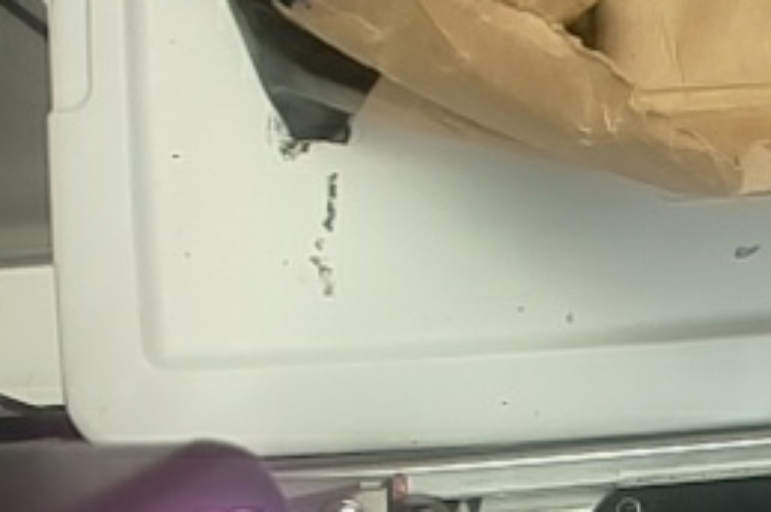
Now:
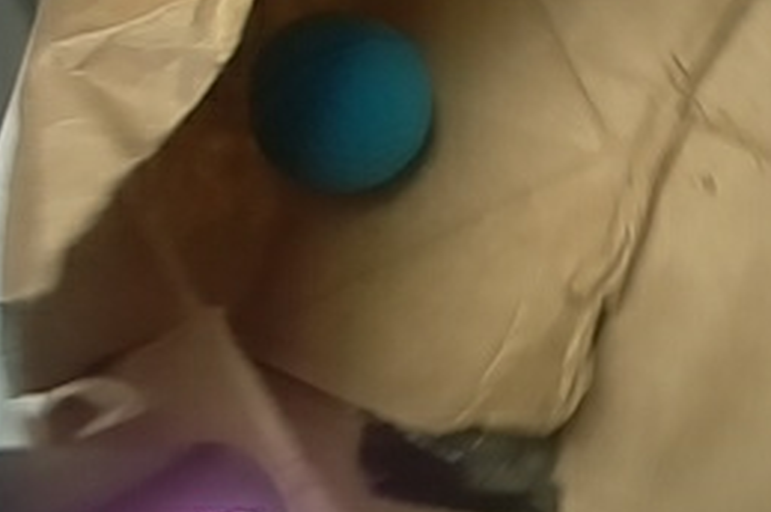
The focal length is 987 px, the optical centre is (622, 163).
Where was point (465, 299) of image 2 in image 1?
out of view
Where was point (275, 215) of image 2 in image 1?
out of view
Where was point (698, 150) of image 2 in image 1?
out of view
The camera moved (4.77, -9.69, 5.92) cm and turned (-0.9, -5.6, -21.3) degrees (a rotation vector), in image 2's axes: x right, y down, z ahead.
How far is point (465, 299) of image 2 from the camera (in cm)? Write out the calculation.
In image 1: out of view, so can't triangulate
Depth by eye ~ 24.1 cm
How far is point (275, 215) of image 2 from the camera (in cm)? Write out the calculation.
In image 1: out of view, so can't triangulate
Depth by eye ~ 24.8 cm
